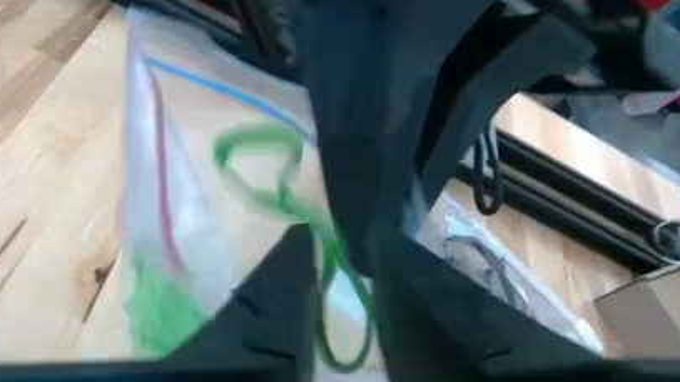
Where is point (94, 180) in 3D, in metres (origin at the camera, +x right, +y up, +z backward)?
(-0.147, 0.006, -0.312)

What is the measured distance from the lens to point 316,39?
14.1 centimetres

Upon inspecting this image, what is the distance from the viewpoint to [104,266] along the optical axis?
0.289m

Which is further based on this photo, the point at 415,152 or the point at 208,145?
the point at 208,145

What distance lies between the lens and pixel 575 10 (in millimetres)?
150

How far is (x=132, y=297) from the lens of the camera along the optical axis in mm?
288

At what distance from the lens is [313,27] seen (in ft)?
0.465

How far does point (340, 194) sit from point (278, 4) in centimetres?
5.9

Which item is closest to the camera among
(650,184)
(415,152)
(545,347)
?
(545,347)

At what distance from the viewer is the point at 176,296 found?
0.990 feet

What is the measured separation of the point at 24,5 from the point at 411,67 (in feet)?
1.131

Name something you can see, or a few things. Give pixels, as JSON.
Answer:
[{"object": "green rubber band", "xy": [263, 167]}]

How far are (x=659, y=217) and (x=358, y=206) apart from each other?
558 millimetres

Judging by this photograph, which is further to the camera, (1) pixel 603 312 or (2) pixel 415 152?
(1) pixel 603 312

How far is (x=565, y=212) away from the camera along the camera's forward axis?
524 millimetres

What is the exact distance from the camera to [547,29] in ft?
0.434

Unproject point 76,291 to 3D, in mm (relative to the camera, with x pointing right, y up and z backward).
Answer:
(-139, -53, -275)

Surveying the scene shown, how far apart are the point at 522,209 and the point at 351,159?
0.412 metres
